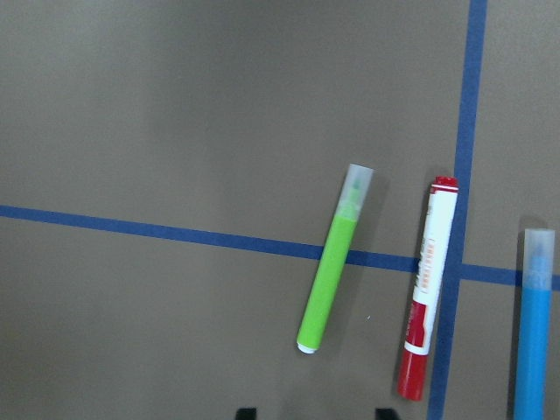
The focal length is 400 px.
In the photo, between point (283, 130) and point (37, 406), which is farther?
point (37, 406)

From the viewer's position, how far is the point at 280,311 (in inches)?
11.55

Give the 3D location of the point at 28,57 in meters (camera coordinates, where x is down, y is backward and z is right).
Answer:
(-0.127, -0.338, -0.212)

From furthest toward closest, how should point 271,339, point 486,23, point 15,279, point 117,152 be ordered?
1. point 15,279
2. point 117,152
3. point 271,339
4. point 486,23

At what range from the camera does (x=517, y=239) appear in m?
0.25

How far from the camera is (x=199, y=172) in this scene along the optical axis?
30.3cm

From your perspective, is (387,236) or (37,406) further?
(37,406)

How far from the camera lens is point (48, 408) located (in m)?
0.36

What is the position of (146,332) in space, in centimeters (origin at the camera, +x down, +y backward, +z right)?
(9.9, -32.5, -10.8)

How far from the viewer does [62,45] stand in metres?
0.33

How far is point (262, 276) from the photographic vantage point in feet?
0.97

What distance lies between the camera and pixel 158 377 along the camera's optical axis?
0.32m

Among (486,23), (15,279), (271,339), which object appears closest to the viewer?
(486,23)

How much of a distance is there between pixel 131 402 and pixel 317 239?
20.9cm

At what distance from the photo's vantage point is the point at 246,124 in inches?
11.46

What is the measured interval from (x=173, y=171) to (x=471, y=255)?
0.715 ft

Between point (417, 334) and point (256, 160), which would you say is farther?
point (256, 160)

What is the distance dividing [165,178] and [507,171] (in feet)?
0.78

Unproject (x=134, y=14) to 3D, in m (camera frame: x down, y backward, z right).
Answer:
(-0.149, -0.309, -0.112)

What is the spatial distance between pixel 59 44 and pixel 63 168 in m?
0.10

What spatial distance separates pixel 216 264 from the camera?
30.5 cm

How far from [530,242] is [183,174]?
23.8 cm

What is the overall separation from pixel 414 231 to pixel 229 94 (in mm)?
161
